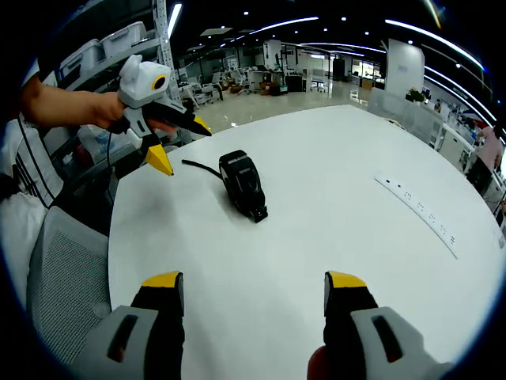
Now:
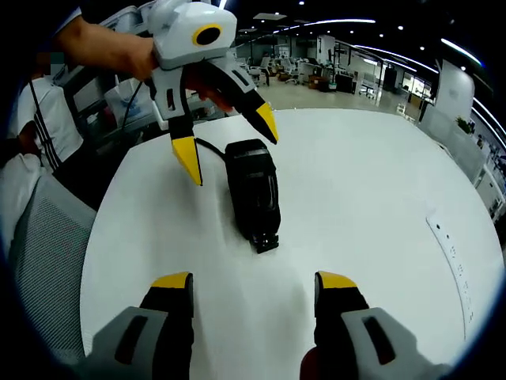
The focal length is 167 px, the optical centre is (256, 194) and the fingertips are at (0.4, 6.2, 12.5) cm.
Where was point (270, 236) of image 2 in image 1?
[260, 209]
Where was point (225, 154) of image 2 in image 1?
[221, 163]
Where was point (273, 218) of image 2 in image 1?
[260, 197]
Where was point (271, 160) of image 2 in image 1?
[251, 160]
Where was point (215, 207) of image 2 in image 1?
[215, 202]
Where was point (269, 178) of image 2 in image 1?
[253, 170]
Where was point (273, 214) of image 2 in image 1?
[260, 193]
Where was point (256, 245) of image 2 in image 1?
[253, 217]
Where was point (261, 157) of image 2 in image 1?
[246, 159]
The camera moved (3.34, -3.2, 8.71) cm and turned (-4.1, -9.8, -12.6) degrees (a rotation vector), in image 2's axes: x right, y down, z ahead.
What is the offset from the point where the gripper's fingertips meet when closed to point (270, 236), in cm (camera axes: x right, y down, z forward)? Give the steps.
In image 1: (260, 209)
Lens distortion: small
With the camera's turn undone = (260, 209) rotated by (4.1, 9.8, 12.6) degrees = (287, 201)
Parallax in y = 201 - 236 = -35 px
Pixels from centre = 201 - 194 = 7 px
Depth = (focal length * move down - pixels from centre * move ahead) / parallax = (167 * (-3.2) - 7 * 8.71) / (-35) = (-534.4 - 60.97) / (-35) = -595.37 / (-35) = 17.0 cm
Right of the camera = (x - centre x) * depth / focal length = (270 - 256) * 17.0 / 167 = 1.4 cm
Down from the camera = (y - centre y) * depth / focal length = (236 - 194) * 17.0 / 167 = 4.3 cm
From the fingertips = (right, down, depth) - fingertips = (1.4, 4.3, 17.0) - (0.4, 6.2, 12.5) = (1.0, -1.9, 4.5) cm
Is that point where the fingertips would close? no
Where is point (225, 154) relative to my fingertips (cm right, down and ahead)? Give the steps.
In image 1: (221, 163)
Lens distortion: small
With the camera's turn undone = (221, 163) rotated by (4.1, 9.8, 12.6) degrees = (258, 147)
Parallax in x = 258 - 225 = 33 px
Pixels from centre = 258 - 256 = 2 px
Depth = (focal length * move right - pixels from centre * move ahead) / parallax = (167 * 3.34 - 2 * 8.71) / 33 = (557.78 - 17.42) / 33 = 540.36 / 33 = 16.4 cm
Right of the camera = (x - centre x) * depth / focal length = (225 - 256) * 16.4 / 167 = -3.0 cm
Down from the camera = (y - centre y) * depth / focal length = (154 - 194) * 16.4 / 167 = -3.9 cm
From the fingertips = (right, down, depth) - fingertips = (-3.0, -3.9, 16.4) - (0.4, 6.2, 12.5) = (-3.4, -10.1, 3.9) cm
Is that point where the fingertips would close? no
